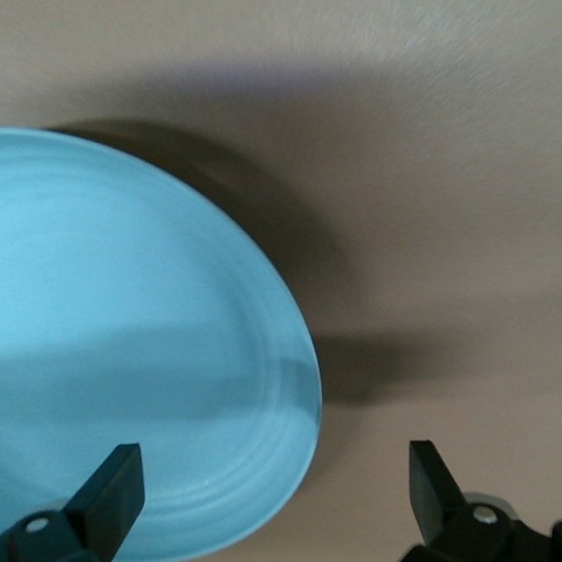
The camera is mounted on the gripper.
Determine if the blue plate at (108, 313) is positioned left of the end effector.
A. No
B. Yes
B. Yes

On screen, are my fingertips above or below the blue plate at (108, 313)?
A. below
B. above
A. below

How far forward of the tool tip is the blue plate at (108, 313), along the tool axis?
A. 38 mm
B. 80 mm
A. 38 mm

